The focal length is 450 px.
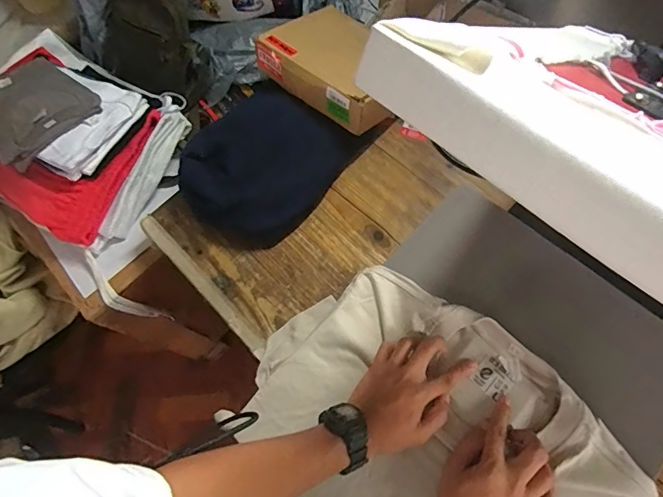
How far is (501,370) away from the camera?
0.540 m

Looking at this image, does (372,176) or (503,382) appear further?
(372,176)

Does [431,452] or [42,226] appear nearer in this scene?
[431,452]

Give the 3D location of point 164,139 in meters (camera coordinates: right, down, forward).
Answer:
(-0.330, -0.219, 0.900)

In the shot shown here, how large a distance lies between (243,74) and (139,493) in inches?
32.27

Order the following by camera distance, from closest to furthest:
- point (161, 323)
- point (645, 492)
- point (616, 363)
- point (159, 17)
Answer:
point (645, 492) < point (616, 363) < point (159, 17) < point (161, 323)

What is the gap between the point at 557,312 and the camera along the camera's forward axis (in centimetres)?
57.3

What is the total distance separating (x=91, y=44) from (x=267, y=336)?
80.2cm

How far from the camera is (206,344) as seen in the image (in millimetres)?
1337

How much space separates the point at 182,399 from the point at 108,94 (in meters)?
0.990

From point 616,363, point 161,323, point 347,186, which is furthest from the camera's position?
point 161,323

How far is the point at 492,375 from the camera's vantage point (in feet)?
1.770

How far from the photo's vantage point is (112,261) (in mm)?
940

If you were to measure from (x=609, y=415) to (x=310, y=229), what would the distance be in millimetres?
508

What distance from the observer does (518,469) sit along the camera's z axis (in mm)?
475

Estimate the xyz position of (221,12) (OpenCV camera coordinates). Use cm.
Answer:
(-23.3, -50.3, 92.5)

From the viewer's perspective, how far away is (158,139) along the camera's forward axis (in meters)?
0.893

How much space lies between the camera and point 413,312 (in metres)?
0.575

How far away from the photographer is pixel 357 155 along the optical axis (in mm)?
830

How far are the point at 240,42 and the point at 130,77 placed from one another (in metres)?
0.271

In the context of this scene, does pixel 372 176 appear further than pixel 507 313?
Yes

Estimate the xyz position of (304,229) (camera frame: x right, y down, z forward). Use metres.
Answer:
(-0.045, -0.036, 0.799)

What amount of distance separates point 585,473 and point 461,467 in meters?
0.136
